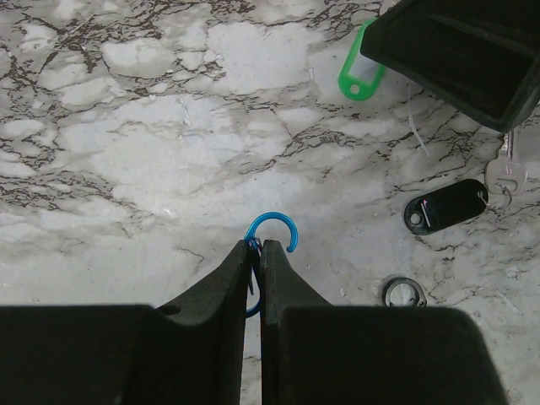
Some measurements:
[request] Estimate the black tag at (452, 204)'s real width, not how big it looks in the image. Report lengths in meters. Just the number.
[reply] 0.02
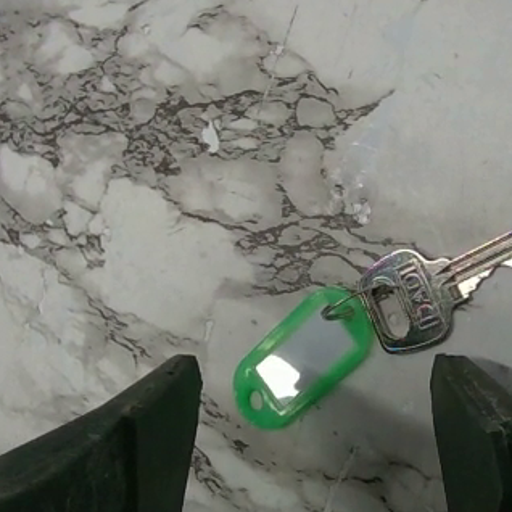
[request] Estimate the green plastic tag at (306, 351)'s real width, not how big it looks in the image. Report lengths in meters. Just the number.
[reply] 0.02
